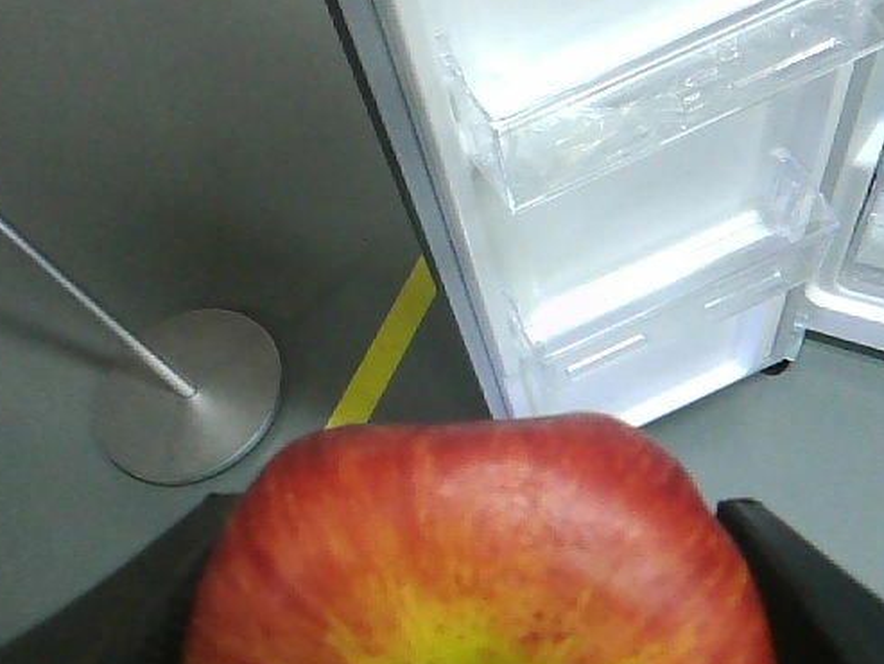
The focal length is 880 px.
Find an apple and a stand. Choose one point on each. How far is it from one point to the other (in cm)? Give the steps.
Apple: at (476, 603), depth ≈ 8.8 cm
Stand: at (190, 395), depth ≈ 129.8 cm
Gap across the image ≈ 43.7 cm
Depth gap = 129.8 - 8.8 = 121.0 cm
Distance = √(gap across the image² + depth gap²) = √(43.7² + 121.0²) = 128.6 cm
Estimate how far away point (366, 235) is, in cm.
143.3
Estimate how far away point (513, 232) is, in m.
0.68
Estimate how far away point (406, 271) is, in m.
1.38
